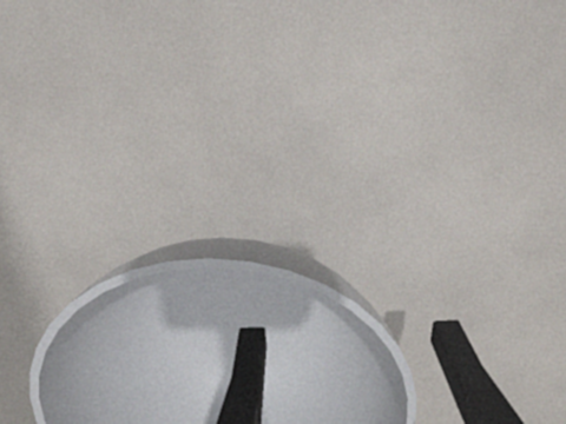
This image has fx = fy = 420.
<question>How much distance separates the camera from the bowl located at (191, 336) (inches)?</question>
<answer>7.7</answer>
<question>For the spot at (356, 108) and the spot at (409, 266), whose distance to the camera is larger?</question>
<answer>spot at (409, 266)</answer>
<question>Give the depth of the spot at (217, 316) relative to the camera. In inches, please.</question>
<answer>7.5</answer>
<question>Please report the distance between the lens and the spot at (427, 397). In inches, please.</question>
<answer>8.5</answer>
<question>Can you tell me whether the spot at (230, 344) or the spot at (429, 192) is closer to the camera?</question>
<answer>spot at (429, 192)</answer>
<question>What distance separates the spot at (337, 130) from the camera (inches)?</question>
<answer>6.2</answer>
<question>Roughly how far is the bowl located at (191, 336) from the spot at (427, 397) in the actual scene (inches)?</question>
<answer>5.0</answer>
